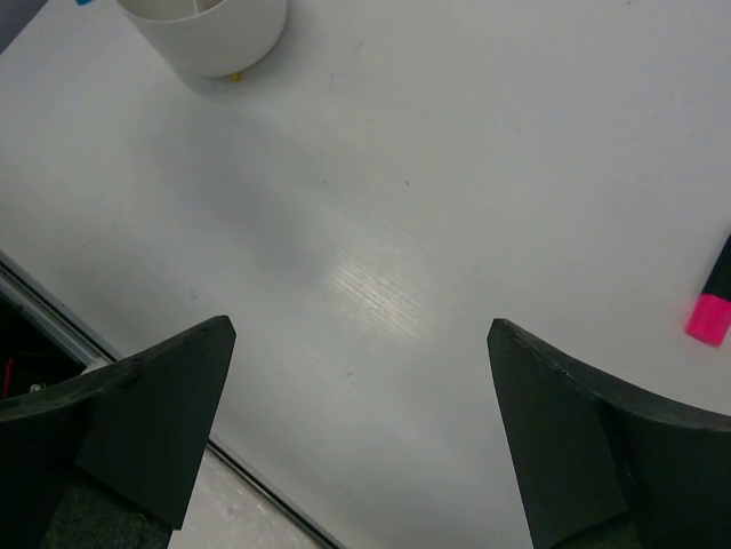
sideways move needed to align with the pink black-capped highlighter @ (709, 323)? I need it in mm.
right 260
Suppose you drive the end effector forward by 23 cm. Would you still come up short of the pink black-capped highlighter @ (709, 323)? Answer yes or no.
no
